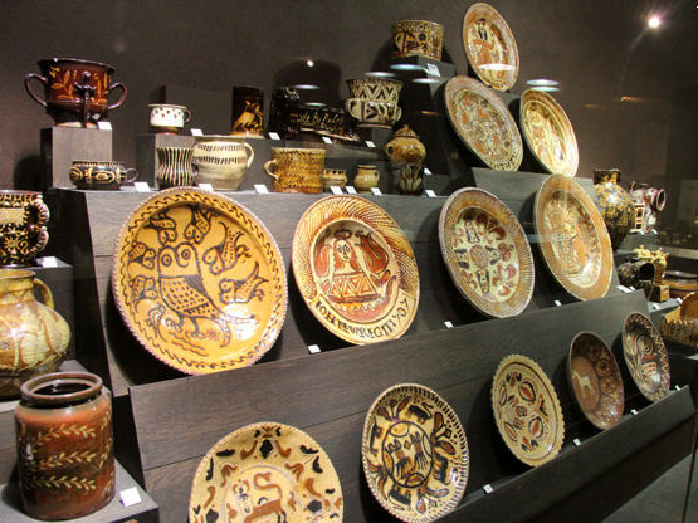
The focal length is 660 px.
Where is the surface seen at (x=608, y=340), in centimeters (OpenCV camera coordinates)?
(108, 33, 273)

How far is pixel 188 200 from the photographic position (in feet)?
5.72

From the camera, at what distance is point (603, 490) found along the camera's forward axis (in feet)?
7.97

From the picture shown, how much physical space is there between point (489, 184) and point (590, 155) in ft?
3.12

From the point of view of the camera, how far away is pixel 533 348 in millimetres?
2389

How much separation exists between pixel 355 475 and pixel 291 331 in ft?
1.44

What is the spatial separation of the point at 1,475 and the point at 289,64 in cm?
183

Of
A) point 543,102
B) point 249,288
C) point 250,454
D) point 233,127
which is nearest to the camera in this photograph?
point 250,454

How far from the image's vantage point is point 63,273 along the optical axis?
1.77 meters

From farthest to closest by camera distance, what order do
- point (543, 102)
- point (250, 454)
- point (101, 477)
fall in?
point (543, 102), point (250, 454), point (101, 477)

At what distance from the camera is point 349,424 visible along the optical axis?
1.80 meters

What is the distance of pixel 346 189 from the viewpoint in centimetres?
227

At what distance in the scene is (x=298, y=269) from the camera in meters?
1.92

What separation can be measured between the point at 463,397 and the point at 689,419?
1.30 m

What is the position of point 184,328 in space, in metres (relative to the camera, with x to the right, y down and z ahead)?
(-0.42, 0.17, 1.69)

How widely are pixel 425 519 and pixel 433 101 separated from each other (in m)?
1.68

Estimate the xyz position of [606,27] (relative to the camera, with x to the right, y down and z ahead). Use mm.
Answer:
(1170, -1065, 2969)

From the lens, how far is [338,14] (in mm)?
2805

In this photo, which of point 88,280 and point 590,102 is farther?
point 590,102

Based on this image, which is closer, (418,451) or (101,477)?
(101,477)

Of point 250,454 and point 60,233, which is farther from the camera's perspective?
point 60,233

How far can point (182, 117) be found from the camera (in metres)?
2.07

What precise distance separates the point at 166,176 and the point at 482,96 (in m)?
1.63
